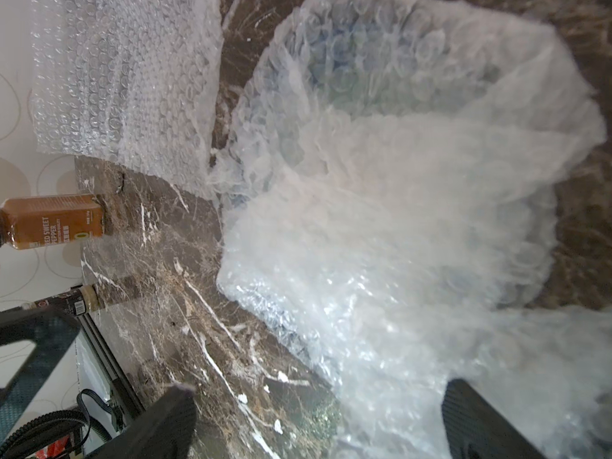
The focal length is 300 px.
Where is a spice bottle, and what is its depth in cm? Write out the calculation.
Position in the image: (39, 220)
Edges: (38, 196), (44, 246)
Span in the image = √((44 - 38)² + (246 - 196)²) = 50 px
Physical span ≈ 5.4 cm
Distance = focal length · physical span / span in the image = 300 · 5.4 / 50 = 32.4 cm
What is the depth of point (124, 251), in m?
0.35
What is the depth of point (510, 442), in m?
0.07
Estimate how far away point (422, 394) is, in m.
0.11
